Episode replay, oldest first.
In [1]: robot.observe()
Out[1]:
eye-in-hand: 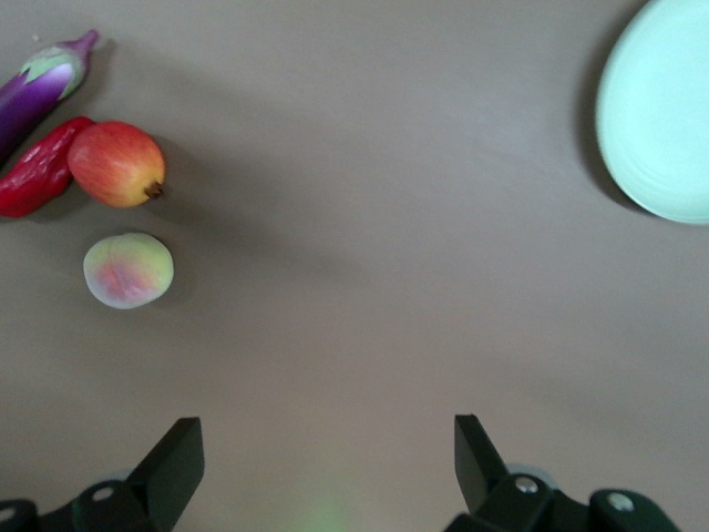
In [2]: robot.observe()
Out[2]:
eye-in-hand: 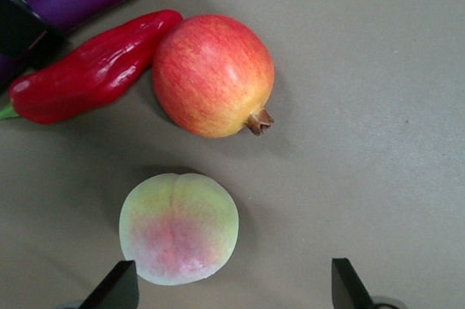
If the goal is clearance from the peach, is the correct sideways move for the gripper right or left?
Right.

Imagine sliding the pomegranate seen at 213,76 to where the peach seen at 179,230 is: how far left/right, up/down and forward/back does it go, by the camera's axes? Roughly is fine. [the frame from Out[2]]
Left by 22 millimeters / down by 89 millimeters / forward by 13 millimeters.

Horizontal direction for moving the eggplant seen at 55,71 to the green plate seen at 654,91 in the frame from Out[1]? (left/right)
Right.

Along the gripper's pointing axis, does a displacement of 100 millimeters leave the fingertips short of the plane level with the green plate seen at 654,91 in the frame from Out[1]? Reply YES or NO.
YES.

